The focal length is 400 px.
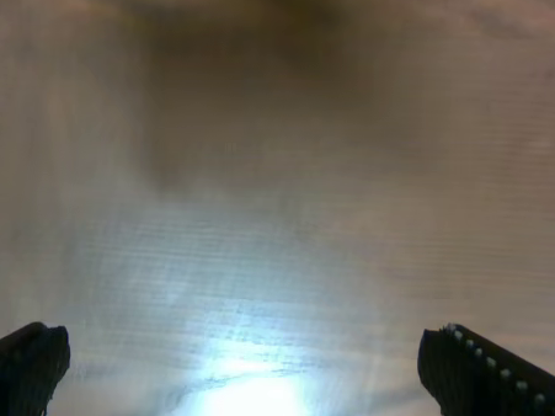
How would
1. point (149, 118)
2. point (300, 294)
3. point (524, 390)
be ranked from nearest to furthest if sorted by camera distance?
point (524, 390) < point (149, 118) < point (300, 294)

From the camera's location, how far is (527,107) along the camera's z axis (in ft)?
0.721

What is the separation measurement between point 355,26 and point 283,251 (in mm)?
120

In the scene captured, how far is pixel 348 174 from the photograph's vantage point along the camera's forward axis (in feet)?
0.694

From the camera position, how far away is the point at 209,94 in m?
0.197

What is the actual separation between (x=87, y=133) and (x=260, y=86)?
89 mm

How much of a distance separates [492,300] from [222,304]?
0.494ft

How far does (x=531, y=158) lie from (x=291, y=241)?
5.39 inches

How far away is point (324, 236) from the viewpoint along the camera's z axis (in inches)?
8.43

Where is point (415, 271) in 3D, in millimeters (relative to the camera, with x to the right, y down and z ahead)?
(74, 34, 223)

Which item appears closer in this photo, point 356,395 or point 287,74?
point 287,74

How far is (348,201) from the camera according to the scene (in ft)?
0.700

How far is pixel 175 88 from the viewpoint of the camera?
0.638 ft

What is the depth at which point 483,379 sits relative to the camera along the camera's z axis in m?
0.082

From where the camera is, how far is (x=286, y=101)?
0.202 m

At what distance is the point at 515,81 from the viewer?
21.7 cm

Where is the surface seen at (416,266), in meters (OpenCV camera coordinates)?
(0.075, 0.032, 0.223)

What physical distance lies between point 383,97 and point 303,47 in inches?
1.90

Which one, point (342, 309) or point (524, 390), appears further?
point (342, 309)

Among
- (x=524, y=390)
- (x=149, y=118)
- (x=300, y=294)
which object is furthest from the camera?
(x=300, y=294)

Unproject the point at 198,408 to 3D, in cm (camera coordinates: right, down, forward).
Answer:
(-4.4, 11.0, 21.7)

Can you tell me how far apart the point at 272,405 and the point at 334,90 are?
0.568ft
